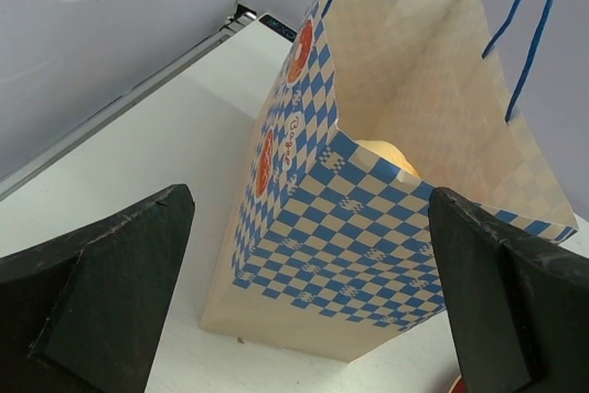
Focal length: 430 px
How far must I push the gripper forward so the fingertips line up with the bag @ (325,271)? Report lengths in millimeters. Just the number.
37
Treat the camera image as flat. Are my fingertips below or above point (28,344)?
above
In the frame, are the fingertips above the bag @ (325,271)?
yes
